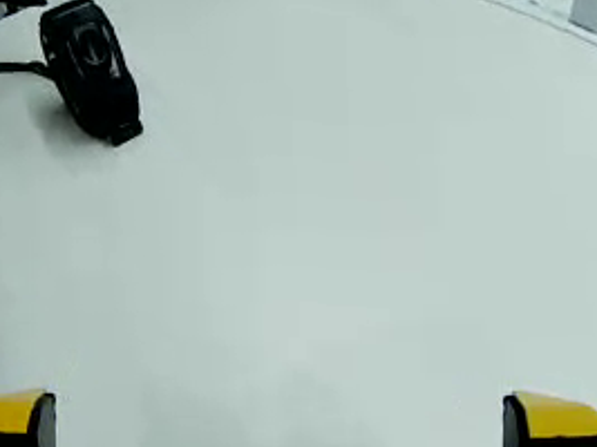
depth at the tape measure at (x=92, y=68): 27.2 cm.
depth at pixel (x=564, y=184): 25.7 cm.
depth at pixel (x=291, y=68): 35.8 cm.
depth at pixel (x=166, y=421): 17.3 cm.
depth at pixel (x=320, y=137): 29.5 cm.
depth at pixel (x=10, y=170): 28.4 cm.
